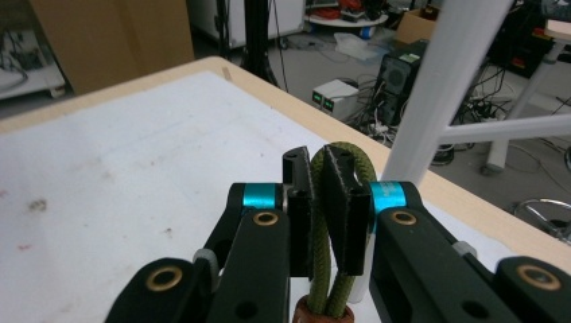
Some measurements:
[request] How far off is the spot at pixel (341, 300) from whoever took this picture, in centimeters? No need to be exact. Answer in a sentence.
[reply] The spot at pixel (341, 300) lies at roughly 9 centimeters from the camera.
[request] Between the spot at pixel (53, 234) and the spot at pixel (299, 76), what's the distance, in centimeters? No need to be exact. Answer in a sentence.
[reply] In the real scene, the spot at pixel (53, 234) and the spot at pixel (299, 76) are separated by 189 centimeters, point to point.
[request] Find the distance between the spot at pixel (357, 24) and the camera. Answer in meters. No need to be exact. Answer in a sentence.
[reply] Seen from the camera, the spot at pixel (357, 24) lies at a depth of 2.54 meters.
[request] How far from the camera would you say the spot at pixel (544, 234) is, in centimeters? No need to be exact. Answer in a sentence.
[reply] From where the picture was taken, the spot at pixel (544, 234) is about 33 centimeters away.
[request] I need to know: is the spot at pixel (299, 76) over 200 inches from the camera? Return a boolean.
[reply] False
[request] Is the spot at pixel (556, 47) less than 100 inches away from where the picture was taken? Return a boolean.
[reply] True
